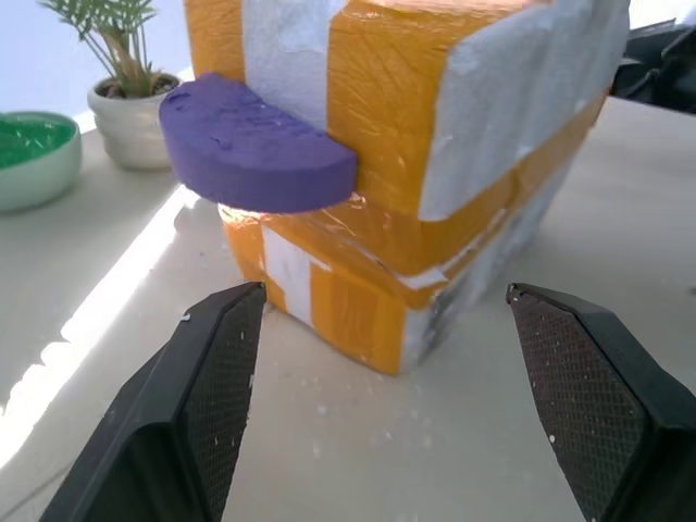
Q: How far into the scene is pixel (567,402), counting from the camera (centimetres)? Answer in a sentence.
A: Pixel (567,402) is at a depth of 7.9 cm.
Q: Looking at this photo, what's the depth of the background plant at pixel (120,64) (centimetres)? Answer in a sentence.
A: Looking through the camera, the background plant at pixel (120,64) is about 41.3 cm away.
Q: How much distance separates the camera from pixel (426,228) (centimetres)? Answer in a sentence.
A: Measured from the camera, pixel (426,228) is 17.6 cm away.
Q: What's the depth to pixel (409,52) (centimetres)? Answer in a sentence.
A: The distance from the camera to pixel (409,52) is 13.1 cm.
